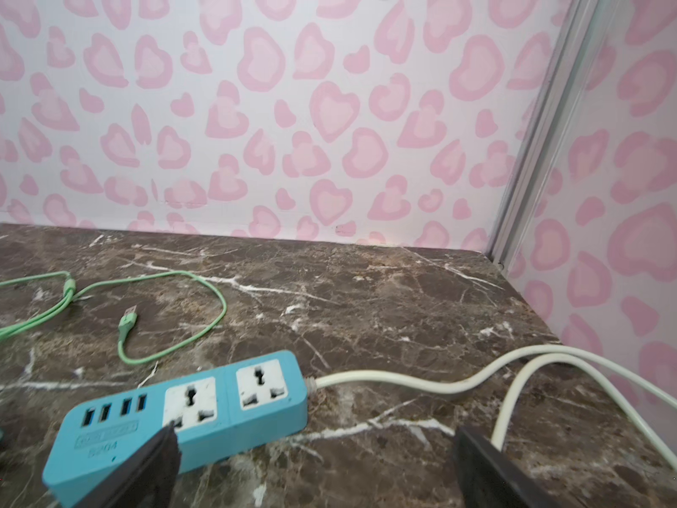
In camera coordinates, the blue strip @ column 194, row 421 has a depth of 181 mm.
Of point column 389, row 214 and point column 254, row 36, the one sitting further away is point column 389, row 214.
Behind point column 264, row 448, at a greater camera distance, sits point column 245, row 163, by 256 mm.
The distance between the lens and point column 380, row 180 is 477 mm.
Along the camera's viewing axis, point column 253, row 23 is 379 mm out.
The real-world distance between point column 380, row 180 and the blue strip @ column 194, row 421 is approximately 401 mm.
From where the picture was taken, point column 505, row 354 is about 305 mm away.
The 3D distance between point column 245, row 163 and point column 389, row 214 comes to 256 mm.
